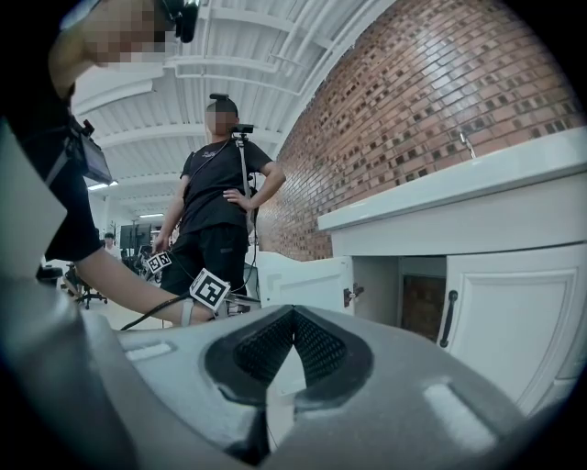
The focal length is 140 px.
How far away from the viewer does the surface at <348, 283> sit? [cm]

That's 41.4 cm.

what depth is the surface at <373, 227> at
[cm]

It's roughly 32.3 cm from the lens.

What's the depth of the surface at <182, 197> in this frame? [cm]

Roughly 60.5 cm.

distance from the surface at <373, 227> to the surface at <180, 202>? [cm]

About 86.2 cm apart.

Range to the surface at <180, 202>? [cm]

Approximately 60.1 cm.

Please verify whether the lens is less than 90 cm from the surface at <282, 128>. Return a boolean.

False

